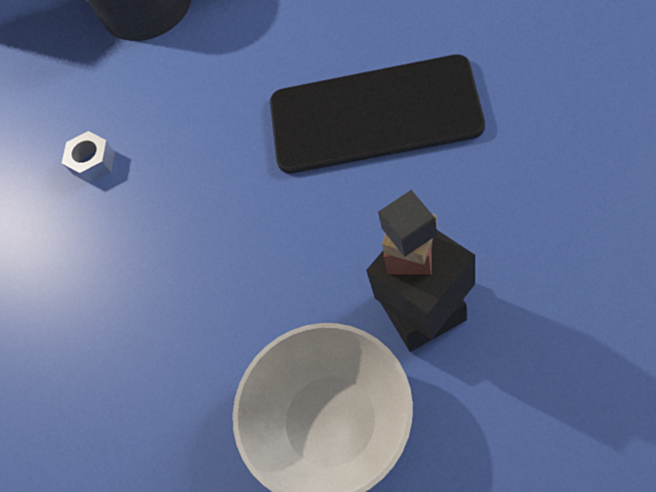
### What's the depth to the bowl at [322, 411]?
491 mm

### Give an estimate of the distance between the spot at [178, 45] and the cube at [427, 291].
341 mm

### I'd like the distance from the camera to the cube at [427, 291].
436 mm

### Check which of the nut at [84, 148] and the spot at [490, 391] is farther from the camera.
The nut at [84, 148]

